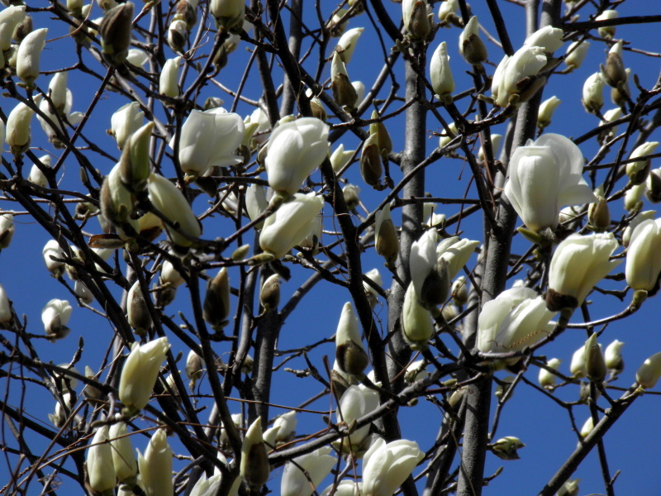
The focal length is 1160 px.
The brown bud husk at (217, 300) is at a depth of 37 inches.
The photo places the open magnolia blossom at (546, 180) at a depth of 37 inches.
The depth at the unopened flower bud at (136, 159) is 34 inches.
